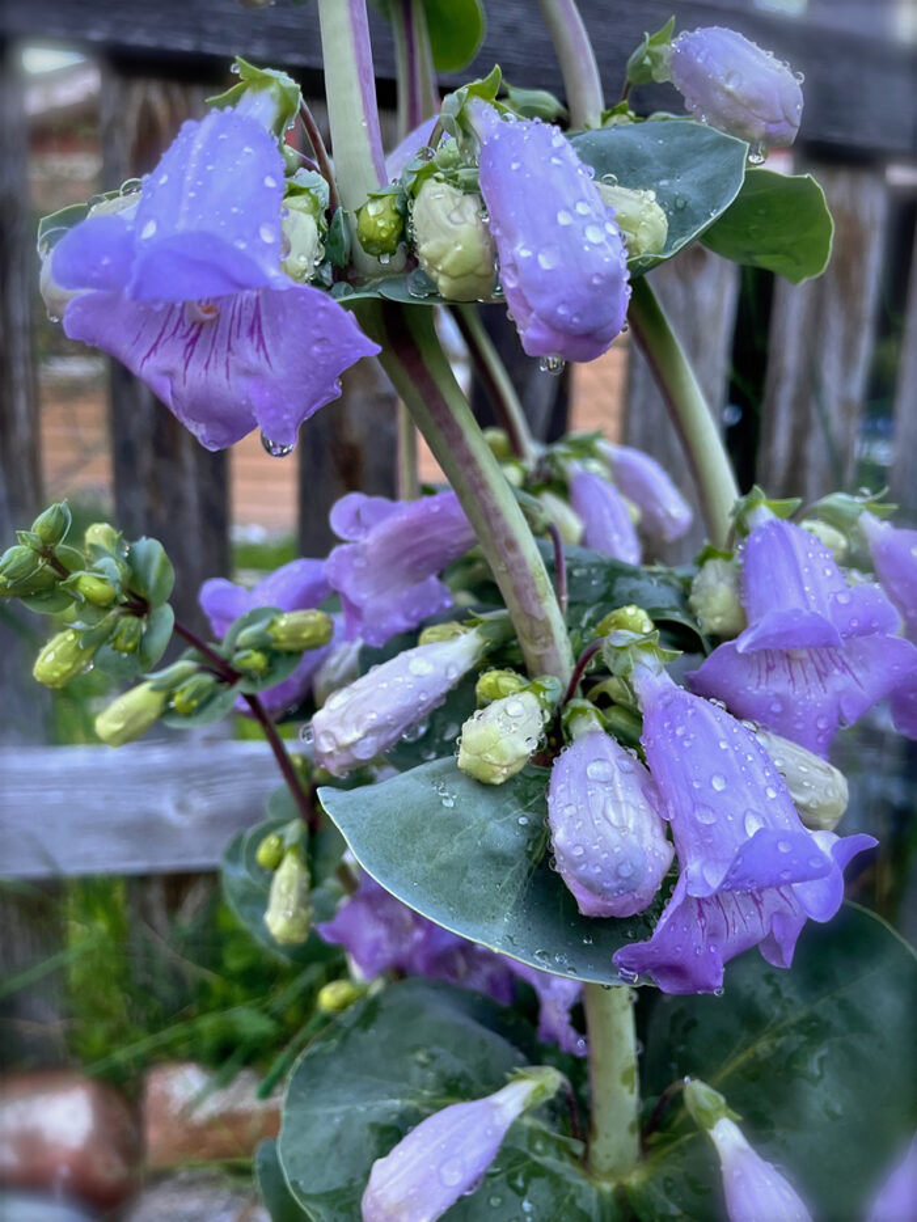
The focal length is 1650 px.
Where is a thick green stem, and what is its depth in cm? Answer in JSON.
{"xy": [470, 476], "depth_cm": 26.7}
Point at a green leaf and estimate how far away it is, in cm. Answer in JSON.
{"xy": [478, 866], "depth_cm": 25.5}
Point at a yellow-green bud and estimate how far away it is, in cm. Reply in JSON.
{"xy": [453, 242], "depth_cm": 23.4}
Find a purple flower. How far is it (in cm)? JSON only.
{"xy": [208, 291], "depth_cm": 22.0}
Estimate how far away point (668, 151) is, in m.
0.26
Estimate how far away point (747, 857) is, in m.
0.24
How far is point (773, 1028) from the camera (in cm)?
31.2
